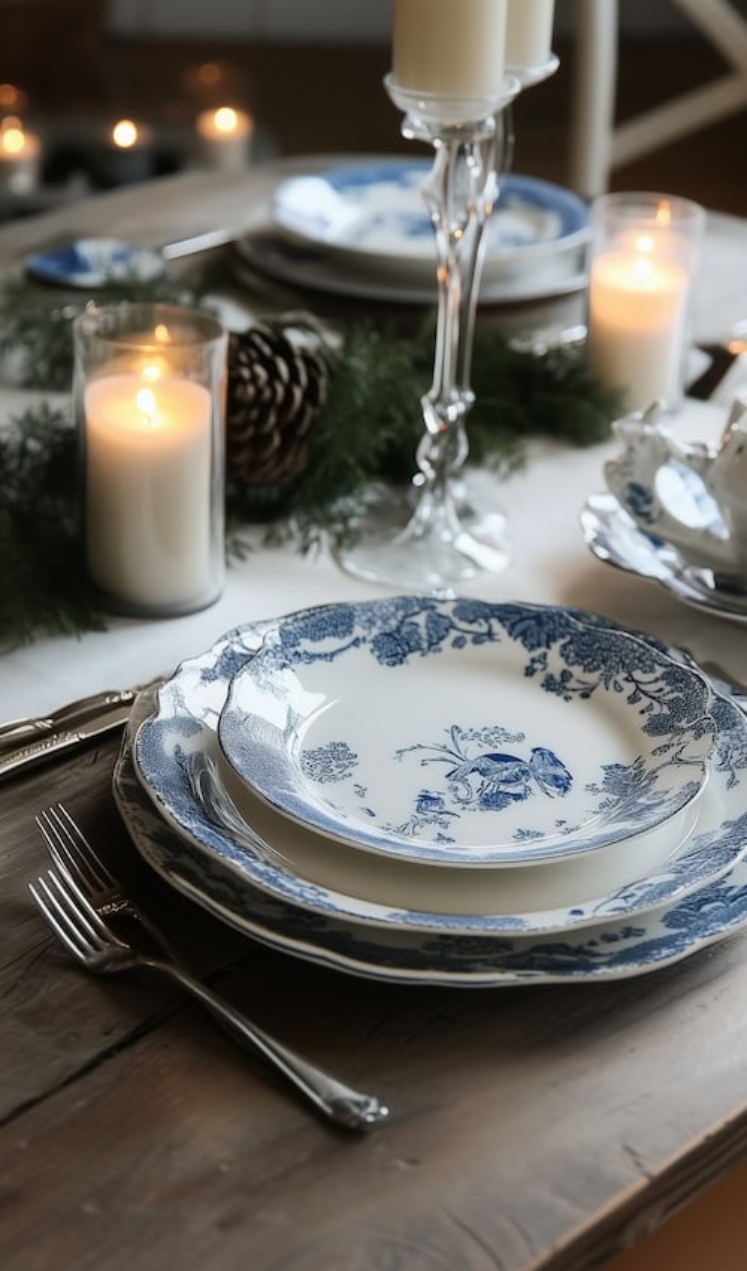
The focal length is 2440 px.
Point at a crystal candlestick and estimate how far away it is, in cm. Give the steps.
Location: (450, 394)
Edge pixels: (423, 586), (468, 102)
Apparent size = sqrt((468 - 423)^2 + (586 - 102)^2) = 486 px
Real size ≈ 25.9 cm
Depth = focal length * real size / apparent size = 2440 * 25.9 / 486 = 130.0 cm
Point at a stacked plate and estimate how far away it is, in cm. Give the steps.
Location: (398, 237)
Edge pixels: (245, 237), (586, 242)
Apparent size = sqrt((586 - 245)^2 + (242 - 237)^2) = 341 px
Real size ≈ 23.9 cm
Depth = focal length * real size / apparent size = 2440 * 23.9 / 341 = 171.0 cm
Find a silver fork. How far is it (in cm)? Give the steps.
Location: (127, 957)
Edge pixels: (29, 885), (381, 1122)
Apparent size = sqrt((381 - 29)^2 + (1122 - 885)^2) = 424 px
Real size ≈ 16.7 cm
Depth = focal length * real size / apparent size = 2440 * 16.7 / 424 = 96.1 cm
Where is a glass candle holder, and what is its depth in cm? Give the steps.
Location: (151, 453)
Edge pixels: (145, 304), (160, 615)
Apparent size = sqrt((160 - 145)^2 + (615 - 304)^2) = 311 px
Real size ≈ 15.7 cm
Depth = focal length * real size / apparent size = 2440 * 15.7 / 311 = 123.2 cm
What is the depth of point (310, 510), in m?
1.340
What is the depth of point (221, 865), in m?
0.979
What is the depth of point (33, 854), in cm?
102.3
